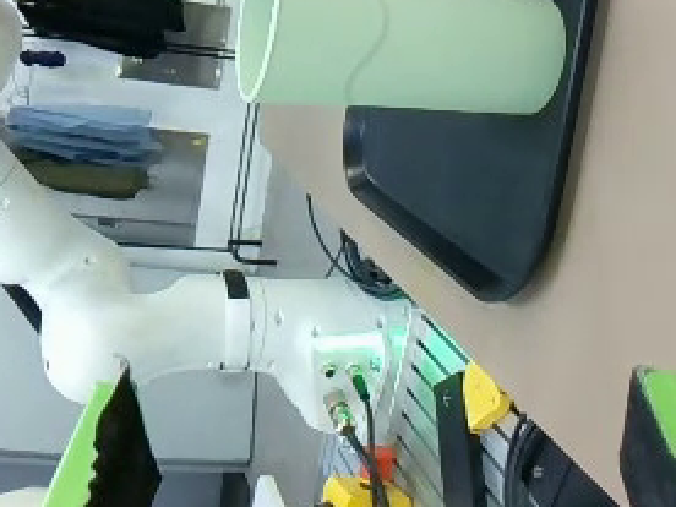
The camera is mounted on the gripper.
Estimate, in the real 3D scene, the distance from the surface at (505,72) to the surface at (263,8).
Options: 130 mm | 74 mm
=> 130 mm
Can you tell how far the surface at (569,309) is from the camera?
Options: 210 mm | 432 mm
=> 432 mm
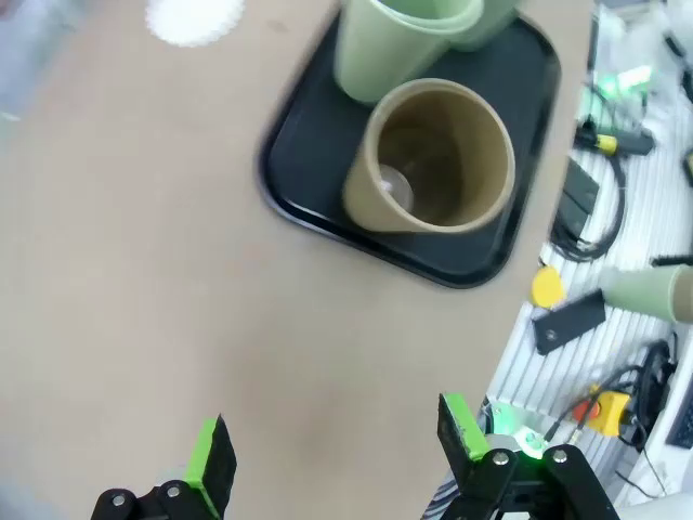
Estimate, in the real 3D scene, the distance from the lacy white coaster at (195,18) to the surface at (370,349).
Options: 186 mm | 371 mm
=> 371 mm
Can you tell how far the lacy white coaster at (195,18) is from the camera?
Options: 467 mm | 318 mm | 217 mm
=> 318 mm
